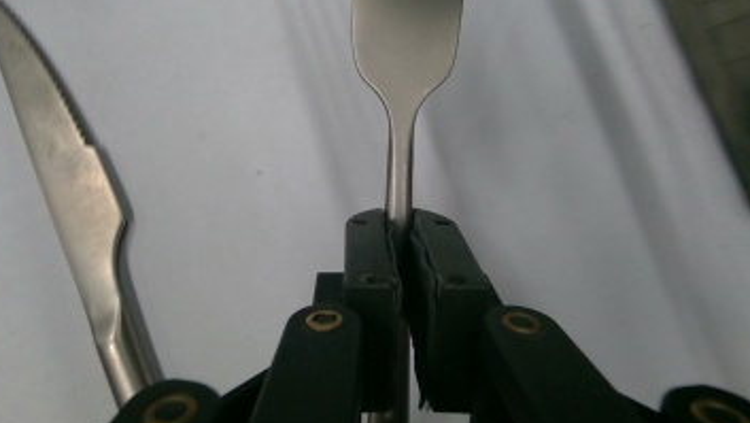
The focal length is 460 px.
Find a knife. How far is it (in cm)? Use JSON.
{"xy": [79, 196], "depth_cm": 14.1}
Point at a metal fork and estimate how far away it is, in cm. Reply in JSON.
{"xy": [408, 7], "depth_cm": 8.4}
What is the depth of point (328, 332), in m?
0.06
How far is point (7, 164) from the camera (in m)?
0.14
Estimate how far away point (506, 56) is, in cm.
14.0
